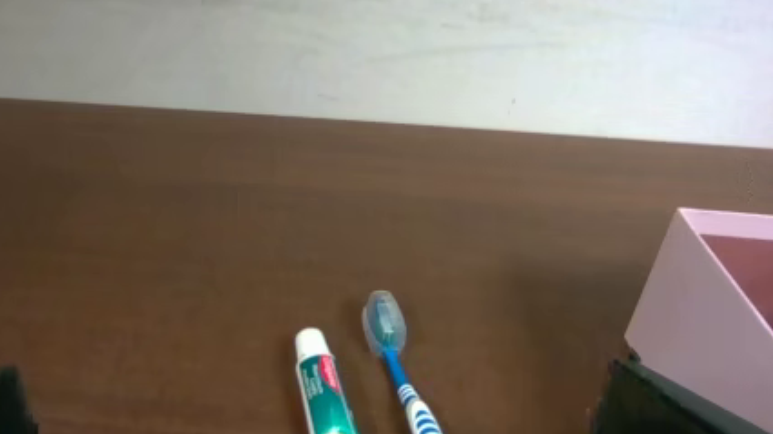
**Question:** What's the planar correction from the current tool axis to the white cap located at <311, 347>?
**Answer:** left by 0.1 in / down by 5.5 in

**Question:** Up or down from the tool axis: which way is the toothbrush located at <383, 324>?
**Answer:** down

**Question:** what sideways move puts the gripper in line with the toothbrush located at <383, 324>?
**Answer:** right by 1.4 in

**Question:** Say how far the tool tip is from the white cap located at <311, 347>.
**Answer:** about 8.6 in

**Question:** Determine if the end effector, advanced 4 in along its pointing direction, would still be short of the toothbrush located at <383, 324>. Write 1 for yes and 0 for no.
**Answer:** 1

